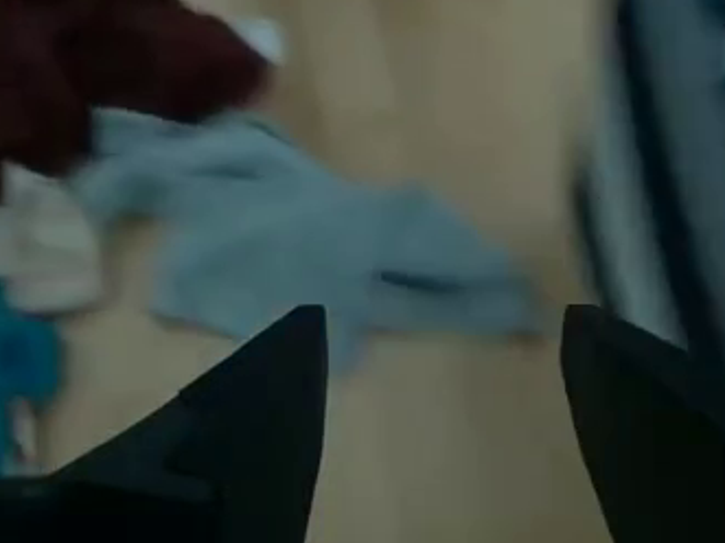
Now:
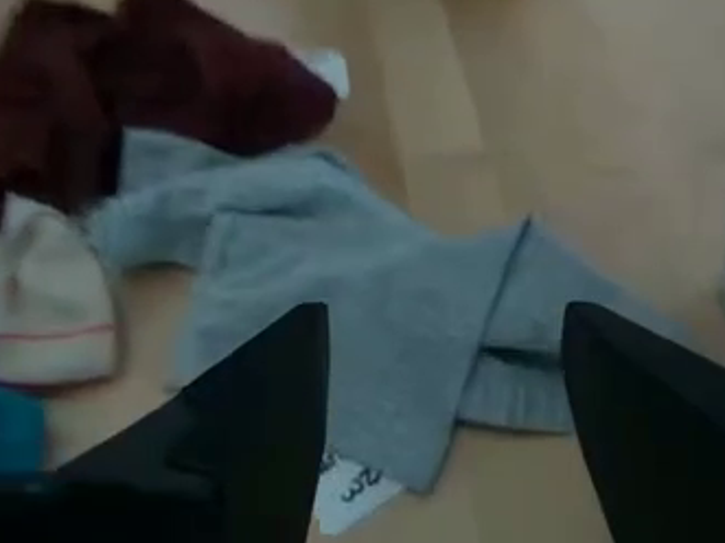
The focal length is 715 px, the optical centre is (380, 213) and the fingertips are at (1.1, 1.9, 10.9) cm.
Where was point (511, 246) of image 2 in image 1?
[406, 200]
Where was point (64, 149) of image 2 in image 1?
[45, 120]
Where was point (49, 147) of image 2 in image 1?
[34, 123]
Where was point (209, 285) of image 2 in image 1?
[174, 236]
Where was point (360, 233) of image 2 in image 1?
[291, 189]
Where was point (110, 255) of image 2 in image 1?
[94, 211]
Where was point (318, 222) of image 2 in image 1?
[258, 182]
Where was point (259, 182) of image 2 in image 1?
[208, 153]
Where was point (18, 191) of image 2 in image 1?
[12, 159]
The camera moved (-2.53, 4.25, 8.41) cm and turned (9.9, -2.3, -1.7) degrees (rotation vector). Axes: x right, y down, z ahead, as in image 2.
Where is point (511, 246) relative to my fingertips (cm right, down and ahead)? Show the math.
In image 1: (406, 200)
Lens distortion: small
With the camera's turn undone = (406, 200) rotated by (-9.9, 2.3, 1.7) degrees = (434, 326)
Disparity in y = 326 - 246 = 80 px
Pixels from centre = 326 - 213 = 113 px
Depth = (focal length * move down - pixels from centre * move ahead) / disparity = (715 * 4.25 - 113 * 8.41) / 80 = (3038.75 - 950.33) / 80 = 2088.42 / 80 = 26.1 cm
Right of the camera = (x - centre x) * depth / focal length = (511 - 380) * 26.1 / 715 = 4.8 cm
Down from the camera = (y - centre y) * depth / focal length = (246 - 213) * 26.1 / 715 = 1.2 cm
From the fingertips = (right, down, depth) - fingertips = (4.8, 1.2, 26.1) - (1.1, 1.9, 10.9) = (3.7, -0.7, 15.2) cm
If I closed now, would that point be between the fingertips? no
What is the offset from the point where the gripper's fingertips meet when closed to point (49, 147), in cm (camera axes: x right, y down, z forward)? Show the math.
In image 1: (34, 123)
Lens distortion: small
With the camera's turn undone = (34, 123) rotated by (-9.9, 2.3, 1.7) degrees = (72, 238)
Disparity in y = 238 - 147 = 91 px
Pixels from centre = 238 - 213 = 25 px
Depth = (focal length * move down - pixels from centre * move ahead) / disparity = (715 * 4.25 - 25 * 8.41) / 91 = (3038.75 - 210.25) / 91 = 2828.5 / 91 = 31.1 cm
Right of the camera = (x - centre x) * depth / focal length = (49 - 380) * 31.1 / 715 = -14.4 cm
Down from the camera = (y - centre y) * depth / focal length = (147 - 213) * 31.1 / 715 = -2.9 cm
From the fingertips = (right, down, depth) - fingertips = (-14.4, -2.9, 31.1) - (1.1, 1.9, 10.9) = (-15.5, -4.8, 20.2) cm
If I closed now, would that point be between the fingertips? no
